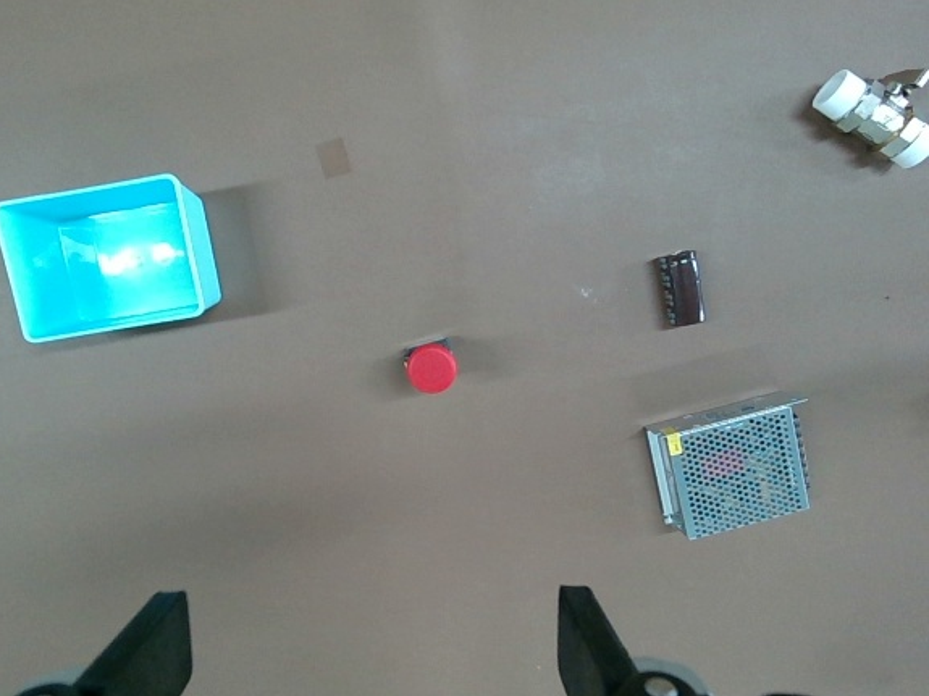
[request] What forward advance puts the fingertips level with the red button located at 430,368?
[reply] The along-axis distance from the fingertips to the red button located at 430,368 works out to 32.9 centimetres.
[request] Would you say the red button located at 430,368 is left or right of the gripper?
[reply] The side of the gripper that the red button located at 430,368 is on is the right.
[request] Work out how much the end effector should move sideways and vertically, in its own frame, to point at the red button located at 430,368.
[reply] To line the gripper up with the red button located at 430,368 in its own frame, it should move 2.0 centimetres to the right and 3.2 centimetres up.
